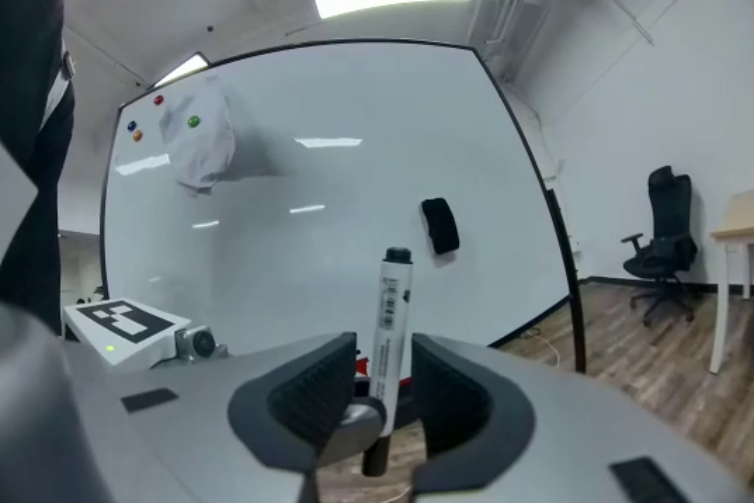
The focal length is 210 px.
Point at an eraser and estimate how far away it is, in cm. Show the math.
Pixel: (441, 224)
Endpoints: (432, 199), (448, 255)
Size in pixels = sqrt((448 - 432)^2 + (255 - 199)^2) = 58 px
Real size: about 11.7 cm
Depth = focal length * real size / size in pixels = 210 * 11.7 / 58 = 42.4 cm
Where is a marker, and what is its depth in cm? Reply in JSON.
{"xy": [391, 336], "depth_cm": 10.2}
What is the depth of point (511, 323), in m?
0.438
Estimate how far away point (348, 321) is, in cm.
37.5
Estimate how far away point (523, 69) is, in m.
2.112
